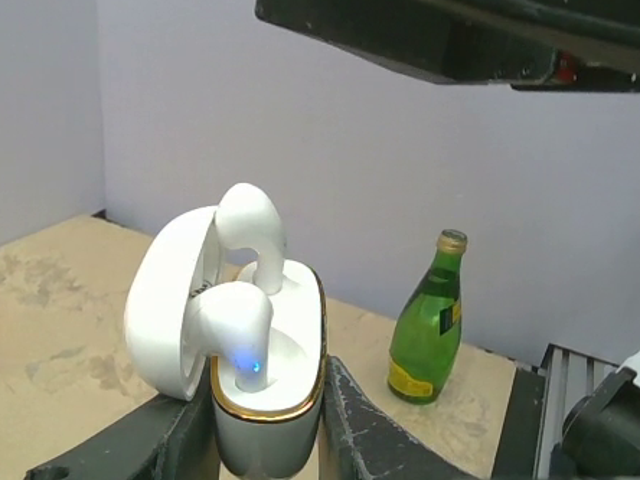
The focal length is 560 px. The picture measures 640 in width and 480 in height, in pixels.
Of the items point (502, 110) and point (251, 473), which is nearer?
point (251, 473)

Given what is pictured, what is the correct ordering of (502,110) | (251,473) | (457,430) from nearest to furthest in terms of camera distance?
(251,473) → (457,430) → (502,110)

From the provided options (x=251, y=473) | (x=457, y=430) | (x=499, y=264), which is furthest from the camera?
(x=499, y=264)

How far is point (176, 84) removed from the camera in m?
0.83

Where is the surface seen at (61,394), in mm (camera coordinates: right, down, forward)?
(-254, 151, 531)

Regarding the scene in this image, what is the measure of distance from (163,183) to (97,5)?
27.6cm

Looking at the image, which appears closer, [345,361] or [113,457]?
[113,457]

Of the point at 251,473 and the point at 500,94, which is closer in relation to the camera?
the point at 251,473

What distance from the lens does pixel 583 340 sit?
2.290 feet

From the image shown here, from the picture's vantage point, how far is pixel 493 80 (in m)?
0.19

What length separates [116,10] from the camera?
83.0cm

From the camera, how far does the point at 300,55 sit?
2.400 feet

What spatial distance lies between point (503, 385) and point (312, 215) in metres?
0.34

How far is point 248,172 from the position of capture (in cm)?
82.0

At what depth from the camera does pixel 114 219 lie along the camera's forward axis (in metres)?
0.97

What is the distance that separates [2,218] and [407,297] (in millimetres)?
578

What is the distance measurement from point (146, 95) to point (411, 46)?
29.38 inches

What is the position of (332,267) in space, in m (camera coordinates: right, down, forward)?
(0.017, 0.040, 0.810)

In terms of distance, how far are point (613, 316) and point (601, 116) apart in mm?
236

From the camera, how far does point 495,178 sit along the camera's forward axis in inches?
26.67

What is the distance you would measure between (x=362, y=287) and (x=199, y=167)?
0.30 m

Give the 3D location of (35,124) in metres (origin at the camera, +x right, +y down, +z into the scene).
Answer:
(-0.402, -0.163, 0.789)

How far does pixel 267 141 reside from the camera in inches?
31.14
